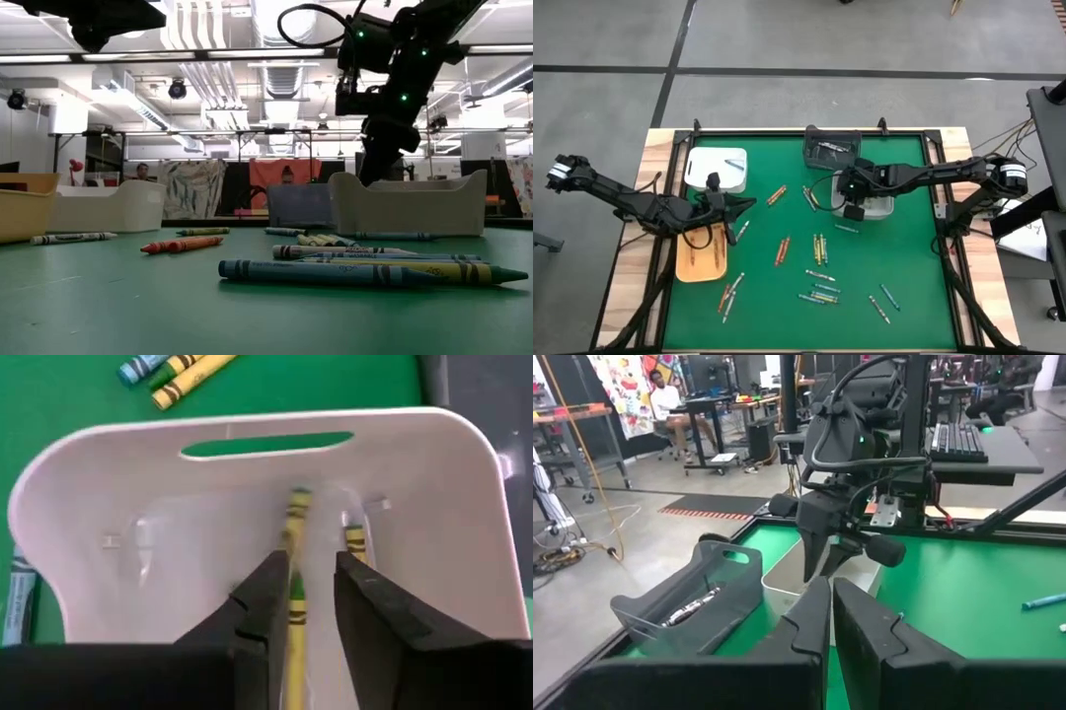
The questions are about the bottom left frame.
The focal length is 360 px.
(1) Question for the scene: gripper goes 8.6 cm ahead in its facing direction — is the white bin seen at column 155, row 491 still beyond it?
Solution: No
(2) Is the gripper lined up with the white bin seen at column 155, row 491 to within 3 cm?
Solution: No
